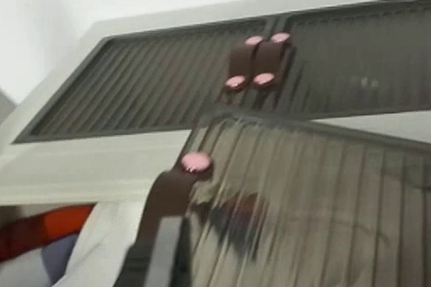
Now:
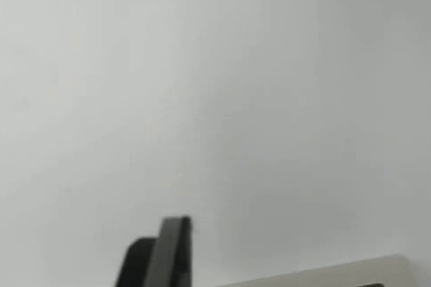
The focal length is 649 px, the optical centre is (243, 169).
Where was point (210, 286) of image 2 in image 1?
out of view
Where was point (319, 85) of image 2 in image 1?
out of view
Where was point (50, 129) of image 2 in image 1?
out of view
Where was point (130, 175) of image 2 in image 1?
out of view
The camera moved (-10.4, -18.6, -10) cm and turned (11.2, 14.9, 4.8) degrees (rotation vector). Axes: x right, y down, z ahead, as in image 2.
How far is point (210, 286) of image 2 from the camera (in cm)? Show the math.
Match in image 1: out of view, so can't triangulate
Depth by eye ≈ 78.0 cm
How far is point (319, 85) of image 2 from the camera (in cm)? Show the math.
Match in image 1: out of view, so can't triangulate
Depth by eye ≈ 66.6 cm
